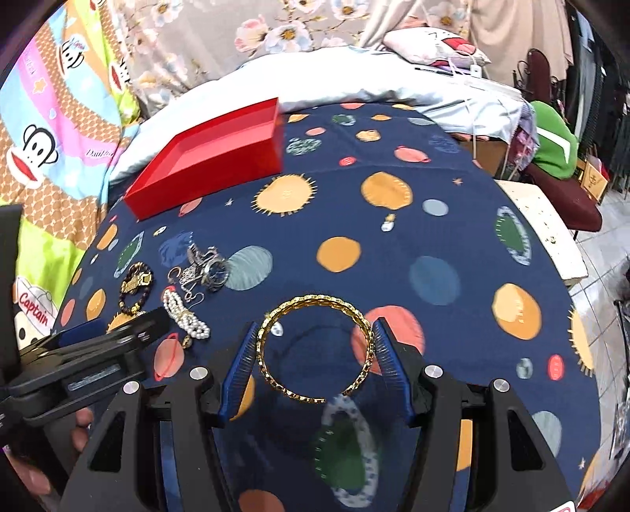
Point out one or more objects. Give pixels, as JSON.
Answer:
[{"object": "blanket", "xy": [34, 311]}, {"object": "gold bangle", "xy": [315, 347]}]

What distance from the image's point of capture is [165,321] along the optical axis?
0.13 m

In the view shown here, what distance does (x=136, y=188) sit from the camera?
291 mm

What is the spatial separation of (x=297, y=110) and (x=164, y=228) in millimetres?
346

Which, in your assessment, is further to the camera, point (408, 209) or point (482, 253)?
point (408, 209)

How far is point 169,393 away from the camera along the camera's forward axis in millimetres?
63

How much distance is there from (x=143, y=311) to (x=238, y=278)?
0.366 feet

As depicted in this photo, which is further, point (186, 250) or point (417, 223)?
point (186, 250)

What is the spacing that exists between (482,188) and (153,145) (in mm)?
661

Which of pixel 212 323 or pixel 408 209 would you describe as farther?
pixel 408 209

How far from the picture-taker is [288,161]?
0.30 metres

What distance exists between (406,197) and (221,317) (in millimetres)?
199

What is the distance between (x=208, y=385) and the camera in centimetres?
6.7

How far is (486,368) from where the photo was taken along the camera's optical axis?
11.9cm

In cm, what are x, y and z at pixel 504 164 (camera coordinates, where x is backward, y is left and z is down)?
(-53.0, -57.0, -30.6)

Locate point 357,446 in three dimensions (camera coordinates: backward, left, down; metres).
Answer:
(-0.110, -0.024, 0.103)

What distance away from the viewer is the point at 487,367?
4.68 inches

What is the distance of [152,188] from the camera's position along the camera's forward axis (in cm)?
26.2
